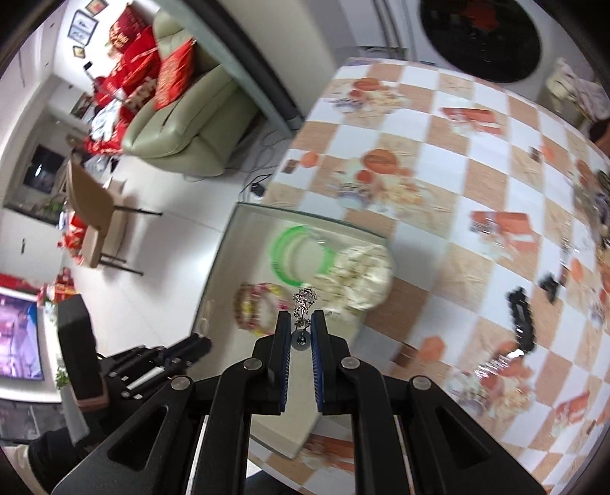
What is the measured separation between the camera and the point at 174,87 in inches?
32.75

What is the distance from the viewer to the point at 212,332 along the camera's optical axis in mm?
328

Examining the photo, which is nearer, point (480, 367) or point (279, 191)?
point (480, 367)

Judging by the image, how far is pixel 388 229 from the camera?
0.867 ft

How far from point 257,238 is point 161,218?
1.450m

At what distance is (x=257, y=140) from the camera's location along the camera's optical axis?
118.0 centimetres

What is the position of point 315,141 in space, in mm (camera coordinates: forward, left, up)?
(332, -26, 186)

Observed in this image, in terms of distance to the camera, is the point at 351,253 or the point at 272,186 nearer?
the point at 351,253

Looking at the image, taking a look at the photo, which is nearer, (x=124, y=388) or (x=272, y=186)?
(x=124, y=388)

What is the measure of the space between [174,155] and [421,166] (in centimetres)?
105.2

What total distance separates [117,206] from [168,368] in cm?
156.0

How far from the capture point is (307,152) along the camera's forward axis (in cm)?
33.3

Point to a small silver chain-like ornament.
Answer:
[304,300]

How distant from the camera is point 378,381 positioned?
0.220 feet

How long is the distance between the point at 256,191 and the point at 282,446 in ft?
3.169

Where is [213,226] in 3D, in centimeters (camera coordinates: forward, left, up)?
(117.2, 44.9, 17.8)

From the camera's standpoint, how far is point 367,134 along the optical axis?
0.984ft

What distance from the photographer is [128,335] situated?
4.497 feet
